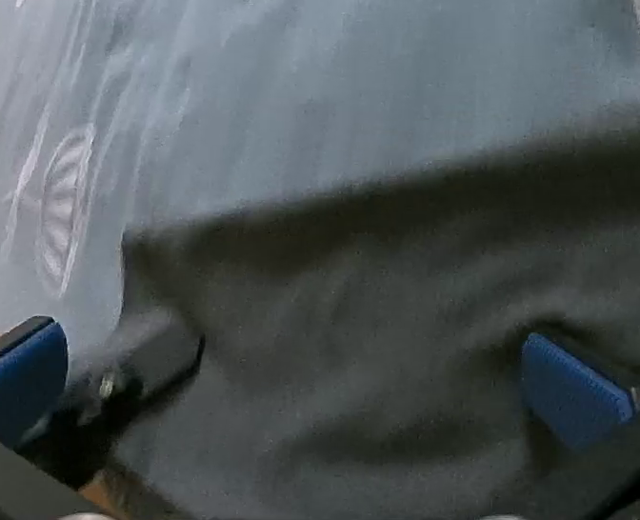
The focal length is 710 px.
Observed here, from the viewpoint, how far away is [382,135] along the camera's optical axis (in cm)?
21.2

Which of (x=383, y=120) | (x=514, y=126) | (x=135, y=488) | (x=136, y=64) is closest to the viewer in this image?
(x=514, y=126)

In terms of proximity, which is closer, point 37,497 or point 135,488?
point 37,497

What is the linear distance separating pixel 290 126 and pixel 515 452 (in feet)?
0.473

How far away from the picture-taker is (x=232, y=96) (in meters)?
0.284

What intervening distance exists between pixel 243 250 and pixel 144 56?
171mm

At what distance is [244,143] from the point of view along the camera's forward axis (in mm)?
270

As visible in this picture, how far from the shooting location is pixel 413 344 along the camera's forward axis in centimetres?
18.3

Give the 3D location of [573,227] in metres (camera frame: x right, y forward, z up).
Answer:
(0.056, 0.150, 0.006)

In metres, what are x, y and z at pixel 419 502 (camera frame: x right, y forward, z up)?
(0.025, 0.171, -0.061)

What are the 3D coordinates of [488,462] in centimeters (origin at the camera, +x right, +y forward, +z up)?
(3.9, 15.8, -4.8)

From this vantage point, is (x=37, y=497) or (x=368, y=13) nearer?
(x=37, y=497)

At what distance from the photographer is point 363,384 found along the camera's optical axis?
195mm

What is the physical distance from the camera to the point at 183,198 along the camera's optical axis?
298 millimetres

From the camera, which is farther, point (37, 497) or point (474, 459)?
point (474, 459)

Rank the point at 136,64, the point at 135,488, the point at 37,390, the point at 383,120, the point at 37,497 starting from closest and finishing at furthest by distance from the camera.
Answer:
the point at 37,497 < the point at 37,390 < the point at 383,120 < the point at 135,488 < the point at 136,64

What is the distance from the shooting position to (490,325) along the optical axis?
6.48 inches

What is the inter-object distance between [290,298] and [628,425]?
152 millimetres

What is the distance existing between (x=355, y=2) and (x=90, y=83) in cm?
23.6

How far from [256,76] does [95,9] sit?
226mm

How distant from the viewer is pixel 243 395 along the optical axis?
23.5 centimetres

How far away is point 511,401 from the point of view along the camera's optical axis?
15.6 cm

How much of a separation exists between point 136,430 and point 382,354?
0.132 meters
